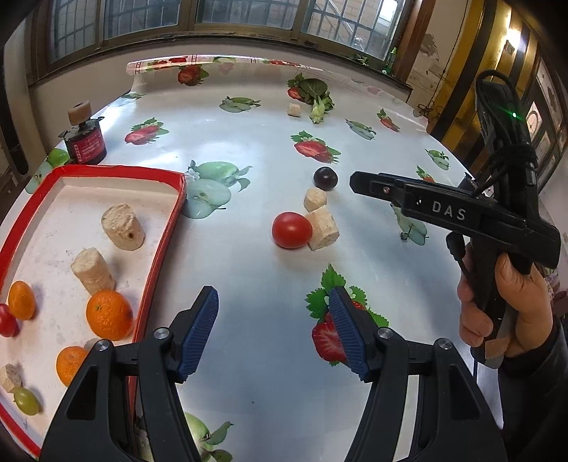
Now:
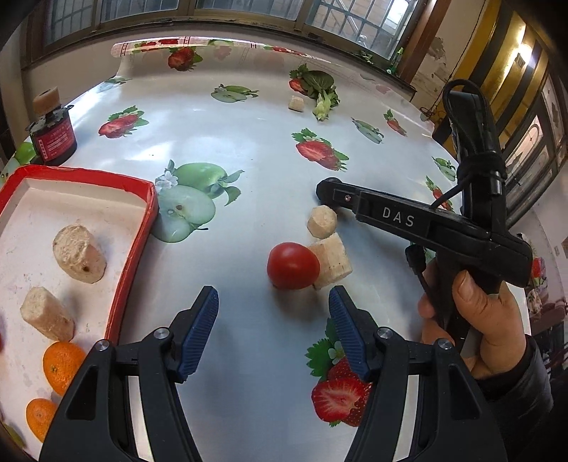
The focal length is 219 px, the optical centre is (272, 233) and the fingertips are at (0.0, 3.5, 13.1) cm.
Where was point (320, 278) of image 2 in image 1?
[313, 238]
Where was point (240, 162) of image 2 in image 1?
[249, 160]
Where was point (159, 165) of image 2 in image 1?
[183, 164]
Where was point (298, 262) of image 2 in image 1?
[295, 226]
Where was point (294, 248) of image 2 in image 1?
[292, 216]
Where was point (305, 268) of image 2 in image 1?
[301, 230]
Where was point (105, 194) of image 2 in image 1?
[141, 186]
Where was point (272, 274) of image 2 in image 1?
[275, 235]
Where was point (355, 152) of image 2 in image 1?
[347, 148]
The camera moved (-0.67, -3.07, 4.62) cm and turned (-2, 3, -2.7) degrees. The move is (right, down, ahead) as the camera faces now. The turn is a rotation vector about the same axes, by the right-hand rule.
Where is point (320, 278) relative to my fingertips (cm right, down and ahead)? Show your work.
Same point in image 1: (313, 238)
Lens distortion: small
Without the rotation = (313, 238) rotated by (2, -3, 2.7) degrees = (301, 232)
Parallax in y = 232 − 278 = -46 px
Pixels from centre = 232 − 233 = -1 px
Depth = (focal length × move down − pixels from centre × move ahead) / parallax = (219 × (-3.07) − (-1) × 4.62) / (-46) = (-672.33 − (-4.62)) / (-46) = -667.71 / (-46) = 14.5 cm
Right of the camera = (x − centre x) × depth / focal length = (320 − 272) × 14.5 / 219 = 3.2 cm
Down from the camera = (y − centre y) × depth / focal length = (278 − 233) × 14.5 / 219 = 3.0 cm
Offset = (right, down, depth) − fingertips = (3.2, 3.0, 14.5) − (0.0, 3.5, 13.1) = (3.2, -0.5, 1.4) cm
Between the fingers? maybe
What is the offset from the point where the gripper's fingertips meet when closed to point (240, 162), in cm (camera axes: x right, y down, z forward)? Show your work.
Same point in image 1: (249, 160)
Lens distortion: too large to triangulate
Depth ≈ 21.2 cm
Right of the camera ≈ -3.3 cm
Down from the camera ≈ -7.1 cm
Offset = (right, down, depth) − fingertips = (-3.3, -7.1, 21.2) − (0.0, 3.5, 13.1) = (-3.3, -10.6, 8.1) cm
Between the fingers? no
